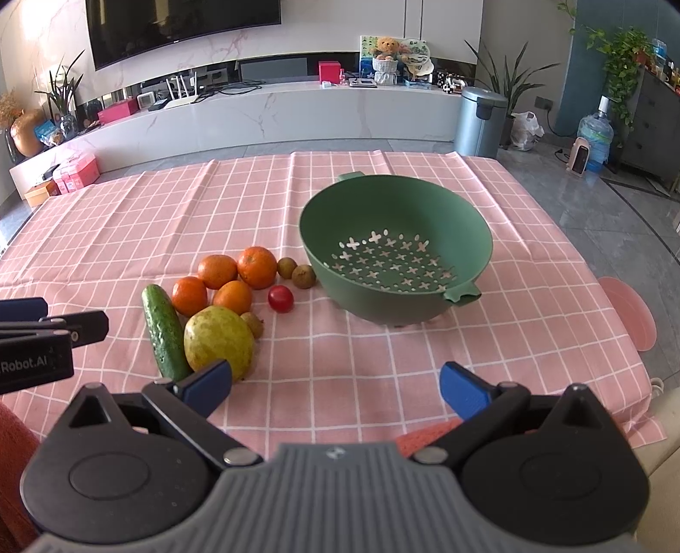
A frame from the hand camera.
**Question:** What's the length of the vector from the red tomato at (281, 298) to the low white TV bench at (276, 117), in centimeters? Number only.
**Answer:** 159.1

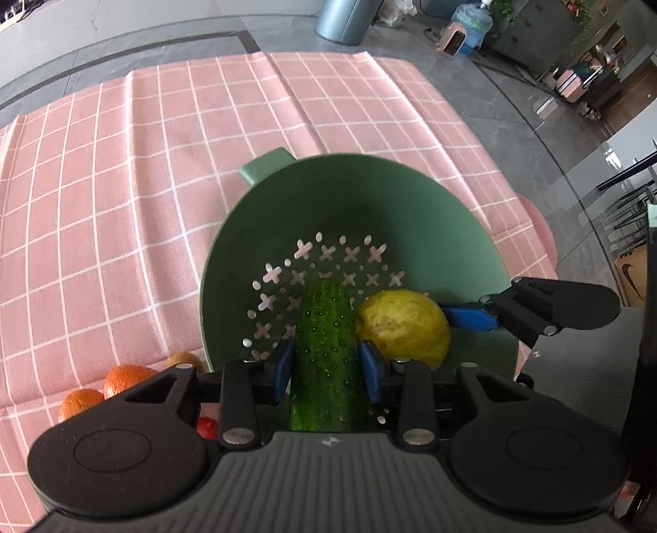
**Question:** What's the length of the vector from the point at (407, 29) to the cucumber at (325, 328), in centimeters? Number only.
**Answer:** 217.2

